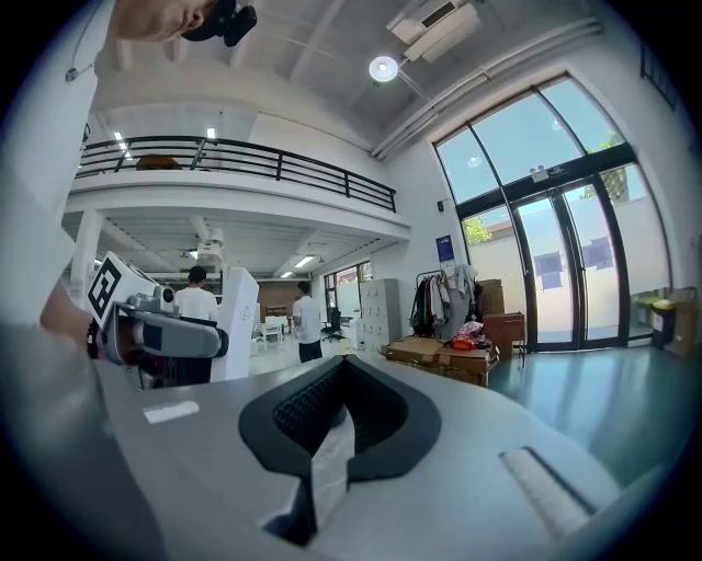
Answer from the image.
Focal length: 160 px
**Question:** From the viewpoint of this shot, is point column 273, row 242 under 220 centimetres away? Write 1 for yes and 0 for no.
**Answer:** 0

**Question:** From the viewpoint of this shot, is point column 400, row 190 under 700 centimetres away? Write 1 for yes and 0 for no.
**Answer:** 1

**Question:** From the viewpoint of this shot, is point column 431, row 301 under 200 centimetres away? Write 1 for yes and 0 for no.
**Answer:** 0

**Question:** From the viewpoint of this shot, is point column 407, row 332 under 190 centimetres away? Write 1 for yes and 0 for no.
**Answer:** 0

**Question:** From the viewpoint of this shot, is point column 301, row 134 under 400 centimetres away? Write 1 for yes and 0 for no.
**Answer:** 1

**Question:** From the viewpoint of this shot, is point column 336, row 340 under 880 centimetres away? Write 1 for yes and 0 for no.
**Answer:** 1

